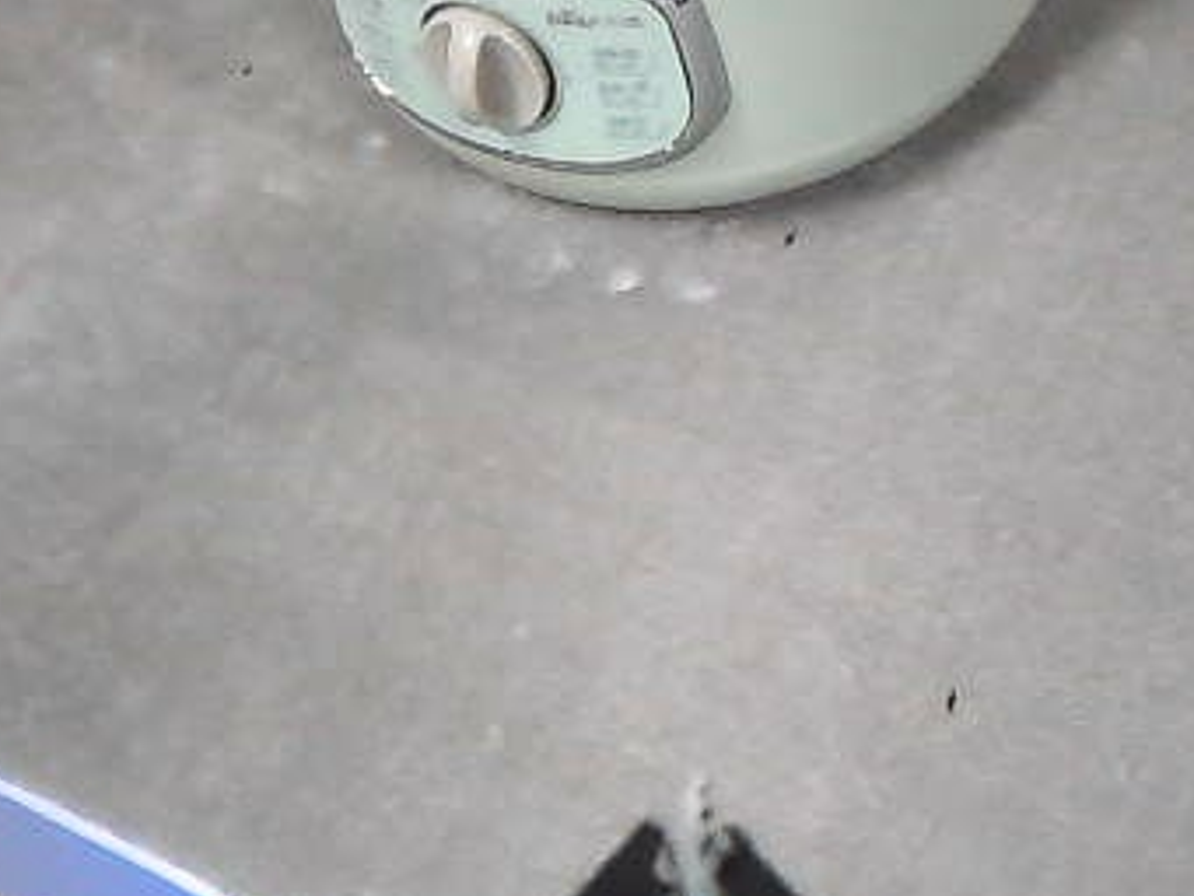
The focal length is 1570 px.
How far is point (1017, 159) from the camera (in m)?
0.502
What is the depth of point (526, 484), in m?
0.471
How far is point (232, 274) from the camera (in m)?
0.523
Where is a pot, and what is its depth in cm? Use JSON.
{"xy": [716, 29], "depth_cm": 42.1}
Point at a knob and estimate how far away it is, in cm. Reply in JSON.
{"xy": [488, 68], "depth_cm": 42.9}
